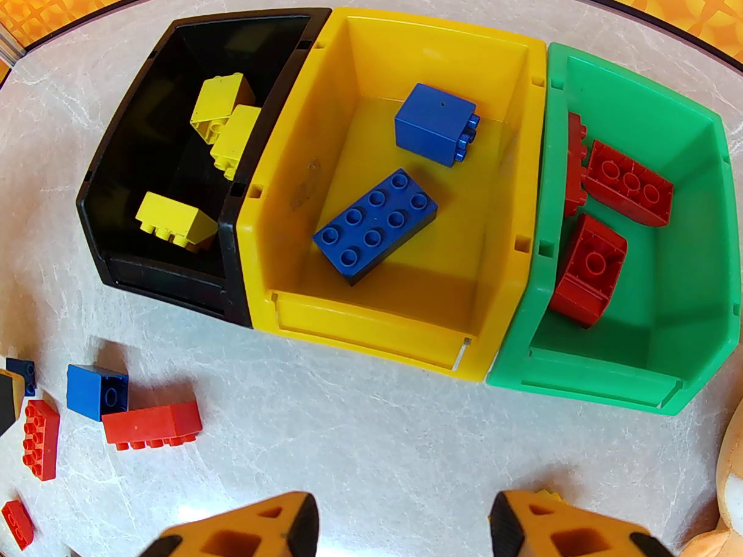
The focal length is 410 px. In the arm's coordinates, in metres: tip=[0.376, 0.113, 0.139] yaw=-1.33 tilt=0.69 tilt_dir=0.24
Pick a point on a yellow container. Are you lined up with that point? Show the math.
Yellow container: pixel (437, 305)
Where the gripper would land if it went straight down: (399, 434)
Offset right in the picture: about 0.022 m
Offset up in the picture: about 0.072 m
Picture right, in the arm's axes = (cos(yaw), sin(yaw)) = (cos(-1.33), sin(-1.33)) = (0.238, -0.971)
Picture up, in the arm's axes = (-sin(yaw), cos(yaw)) = (0.971, 0.238)
Move = offset right * picture right + offset up * picture up = 0.022 * (0.238, -0.971) + 0.072 * (0.971, 0.238) = (0.075, -0.004) m
Target = tip + move = (0.376, 0.113) + (0.075, -0.004) = (0.451, 0.109) m
Distance to move = sqrt(0.075^2 + (-0.004)^2) = 0.075 m
Lined up (within 0.02 m)? 0.075 >= 0.02, so no
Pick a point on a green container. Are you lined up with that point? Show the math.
Green container: pixel (668, 329)
Where the gripper would land if it went straight down: (399, 434)
Offset right in the picture: about 0.161 m
Offset up in the picture: about 0.051 m
Picture right, in the arm's axes = (cos(yaw), sin(yaw)) = (cos(-1.33), sin(-1.33)) = (0.238, -0.971)
Picture up, in the arm's axes = (-sin(yaw), cos(yaw)) = (0.971, 0.238)
Move = offset right * picture right + offset up * picture up = 0.161 * (0.238, -0.971) + 0.051 * (0.971, 0.238) = (0.088, -0.144) m
Target = tip + move = (0.376, 0.113) + (0.088, -0.144) = (0.464, -0.031) m
Distance to move = sqrt(0.088^2 + (-0.144)^2) = 0.169 m
Lined up (within 0.02 m)? 0.169 >= 0.02, so no
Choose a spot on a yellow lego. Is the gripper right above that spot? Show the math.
Yellow lego: pixel (177, 223)
Where the gripper would land if it went straight down: (399, 434)
Offset right in the picture: about -0.129 m
Offset up in the picture: about 0.117 m
Picture right, in the arm's axes = (cos(yaw), sin(yaw)) = (cos(-1.33), sin(-1.33)) = (0.238, -0.971)
Picture up, in the arm's axes = (-sin(yaw), cos(yaw)) = (0.971, 0.238)
Move = offset right * picture right + offset up * picture up = -0.129 * (0.238, -0.971) + 0.117 * (0.971, 0.238) = (0.083, 0.153) m
Target = tip + move = (0.376, 0.113) + (0.083, 0.153) = (0.459, 0.266) m
Distance to move = sqrt(0.083^2 + 0.153^2) = 0.174 m
Lined up (within 0.02 m)? 0.174 >= 0.02, so no
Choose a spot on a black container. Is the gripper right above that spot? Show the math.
Black container: pixel (150, 149)
Where the gripper would land if it went straight down: (399, 434)
Offset right in the picture: about -0.162 m
Offset up in the picture: about 0.171 m
Picture right, in the arm's axes = (cos(yaw), sin(yaw)) = (cos(-1.33), sin(-1.33)) = (0.238, -0.971)
Picture up, in the arm's axes = (-sin(yaw), cos(yaw)) = (0.971, 0.238)
Move = offset right * picture right + offset up * picture up = -0.162 * (0.238, -0.971) + 0.171 * (0.971, 0.238) = (0.127, 0.198) m
Target = tip + move = (0.376, 0.113) + (0.127, 0.198) = (0.503, 0.311) m
Distance to move = sqrt(0.127^2 + 0.198^2) = 0.235 m
Lined up (within 0.02 m)? 0.235 >= 0.02, so no
